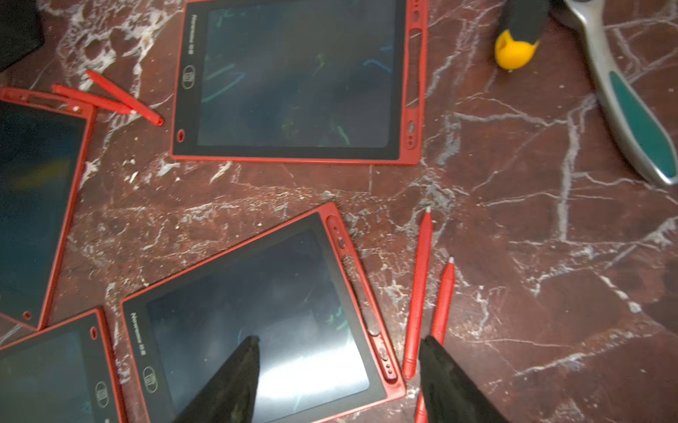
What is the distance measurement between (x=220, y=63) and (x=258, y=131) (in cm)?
7.3

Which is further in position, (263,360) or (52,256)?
(52,256)

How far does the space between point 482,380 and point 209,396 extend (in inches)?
7.39

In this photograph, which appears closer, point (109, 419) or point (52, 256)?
point (109, 419)

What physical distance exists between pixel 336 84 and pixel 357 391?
22.6cm

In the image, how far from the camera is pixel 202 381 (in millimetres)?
217

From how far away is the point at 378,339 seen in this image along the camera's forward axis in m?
0.19

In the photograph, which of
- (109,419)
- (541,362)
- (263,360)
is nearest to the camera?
(541,362)

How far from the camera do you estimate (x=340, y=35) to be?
20.7cm

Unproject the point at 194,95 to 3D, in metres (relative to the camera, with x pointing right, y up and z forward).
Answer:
(-0.135, 0.102, 0.232)

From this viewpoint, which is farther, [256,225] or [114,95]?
[114,95]

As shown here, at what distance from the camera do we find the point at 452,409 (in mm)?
71

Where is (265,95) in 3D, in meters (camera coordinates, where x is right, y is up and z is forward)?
(-0.064, 0.095, 0.218)

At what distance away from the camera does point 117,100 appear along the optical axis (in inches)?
10.00

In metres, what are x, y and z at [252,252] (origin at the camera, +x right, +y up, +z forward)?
(-0.073, -0.032, 0.214)

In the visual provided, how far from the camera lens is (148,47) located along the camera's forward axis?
24.9cm

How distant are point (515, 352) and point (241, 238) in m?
0.22

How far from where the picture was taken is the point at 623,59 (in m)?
0.17

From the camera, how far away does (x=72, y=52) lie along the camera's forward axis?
0.882 ft

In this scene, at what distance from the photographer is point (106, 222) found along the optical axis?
24.9 centimetres

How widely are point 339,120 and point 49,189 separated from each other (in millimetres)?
313

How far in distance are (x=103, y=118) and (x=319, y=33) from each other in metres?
0.24

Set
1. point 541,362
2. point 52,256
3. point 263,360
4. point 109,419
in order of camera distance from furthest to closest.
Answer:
1. point 52,256
2. point 109,419
3. point 263,360
4. point 541,362
